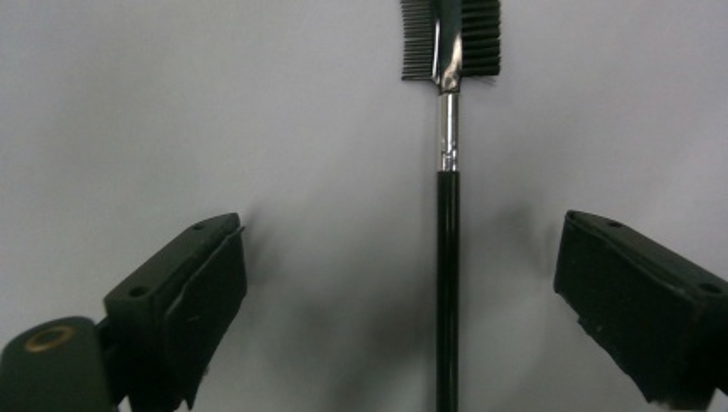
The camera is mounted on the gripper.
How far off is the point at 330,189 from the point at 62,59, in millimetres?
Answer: 80
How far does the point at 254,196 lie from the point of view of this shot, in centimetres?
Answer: 10.3
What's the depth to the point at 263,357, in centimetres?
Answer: 10.6
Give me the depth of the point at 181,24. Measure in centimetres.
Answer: 10.0
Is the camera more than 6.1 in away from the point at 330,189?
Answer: No
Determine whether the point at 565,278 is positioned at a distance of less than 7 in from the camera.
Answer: Yes
